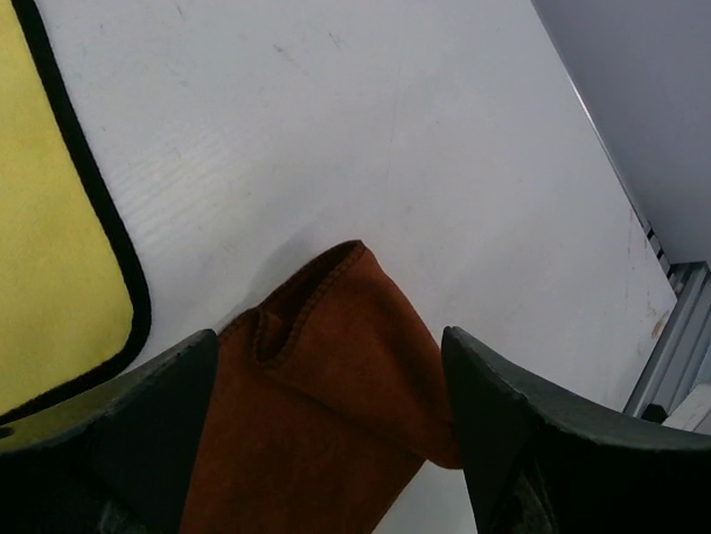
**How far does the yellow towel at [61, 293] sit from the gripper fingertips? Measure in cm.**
14.3

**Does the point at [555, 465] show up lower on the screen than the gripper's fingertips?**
yes

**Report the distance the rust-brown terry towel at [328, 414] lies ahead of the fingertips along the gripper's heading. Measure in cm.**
2.8

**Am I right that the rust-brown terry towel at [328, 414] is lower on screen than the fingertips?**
yes

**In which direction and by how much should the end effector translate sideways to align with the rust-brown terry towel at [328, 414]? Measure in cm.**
left: 0.7

